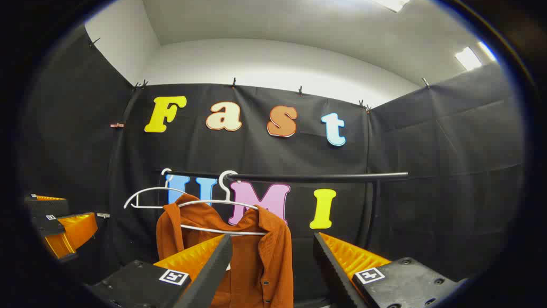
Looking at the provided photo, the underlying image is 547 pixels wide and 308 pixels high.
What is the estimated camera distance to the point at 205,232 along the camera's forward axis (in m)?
0.40

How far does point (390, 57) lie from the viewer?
6.389 ft

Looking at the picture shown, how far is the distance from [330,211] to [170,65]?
2.11 metres

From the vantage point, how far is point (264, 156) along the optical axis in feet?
3.39

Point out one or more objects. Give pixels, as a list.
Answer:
- rail (313, 177)

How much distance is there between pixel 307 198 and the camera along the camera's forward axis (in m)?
1.00

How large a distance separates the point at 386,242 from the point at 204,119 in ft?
5.12

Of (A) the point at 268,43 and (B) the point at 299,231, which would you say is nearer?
(B) the point at 299,231

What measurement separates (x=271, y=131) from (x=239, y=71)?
92.0 centimetres

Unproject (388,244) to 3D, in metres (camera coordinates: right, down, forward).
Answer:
(0.787, 0.687, 0.798)

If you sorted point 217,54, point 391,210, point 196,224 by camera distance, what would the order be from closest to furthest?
point 196,224 → point 391,210 → point 217,54

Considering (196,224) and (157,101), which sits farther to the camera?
(157,101)

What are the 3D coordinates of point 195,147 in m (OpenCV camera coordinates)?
(-0.479, -0.050, 0.963)

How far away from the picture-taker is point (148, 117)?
0.93 metres

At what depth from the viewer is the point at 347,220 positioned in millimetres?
997

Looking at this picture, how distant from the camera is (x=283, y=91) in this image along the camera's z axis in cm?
124.5

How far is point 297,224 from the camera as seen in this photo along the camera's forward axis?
93.3 centimetres

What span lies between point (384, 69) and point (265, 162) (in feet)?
9.95
